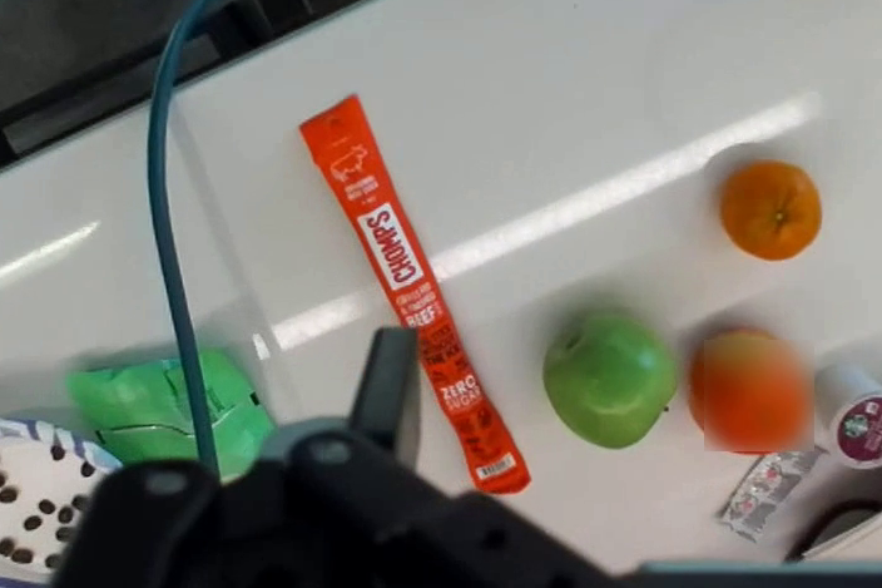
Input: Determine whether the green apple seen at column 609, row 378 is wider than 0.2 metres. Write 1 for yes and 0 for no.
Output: 0
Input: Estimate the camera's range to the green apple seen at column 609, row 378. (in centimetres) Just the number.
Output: 48.0
